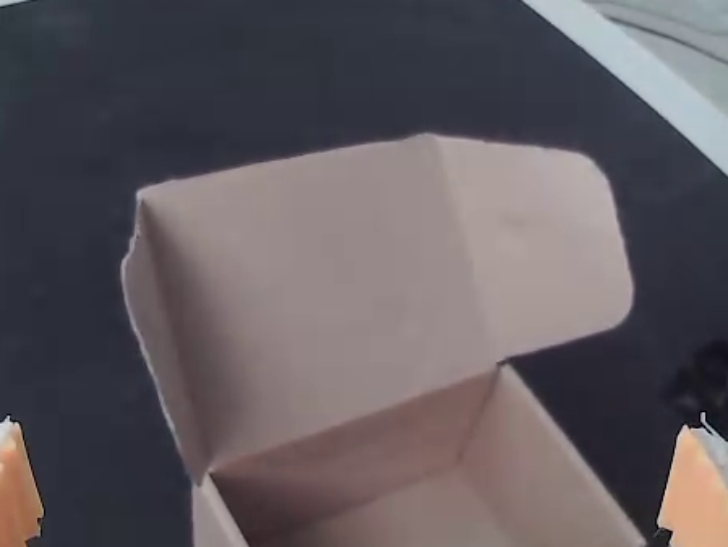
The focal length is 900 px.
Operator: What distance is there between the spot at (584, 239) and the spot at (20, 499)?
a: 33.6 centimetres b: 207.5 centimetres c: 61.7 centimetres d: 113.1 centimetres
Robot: a: 33.6 centimetres
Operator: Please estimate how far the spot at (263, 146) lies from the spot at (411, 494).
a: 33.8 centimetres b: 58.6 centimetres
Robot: a: 33.8 centimetres
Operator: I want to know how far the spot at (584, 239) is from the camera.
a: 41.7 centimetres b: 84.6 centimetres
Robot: a: 41.7 centimetres
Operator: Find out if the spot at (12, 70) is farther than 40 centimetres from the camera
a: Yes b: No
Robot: a: Yes
